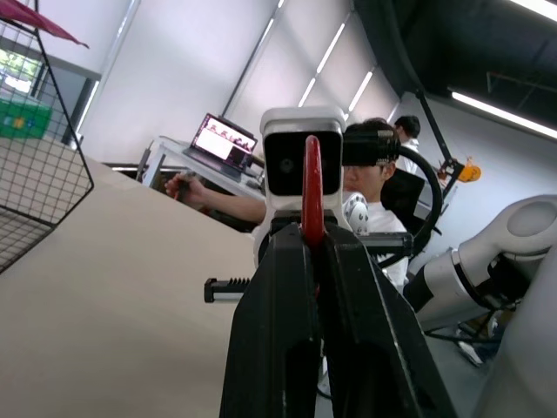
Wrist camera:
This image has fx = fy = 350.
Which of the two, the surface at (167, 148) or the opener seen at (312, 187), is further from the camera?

surface at (167, 148)

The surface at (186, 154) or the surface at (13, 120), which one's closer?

surface at (13, 120)

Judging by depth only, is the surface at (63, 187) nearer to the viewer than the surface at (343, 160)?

No

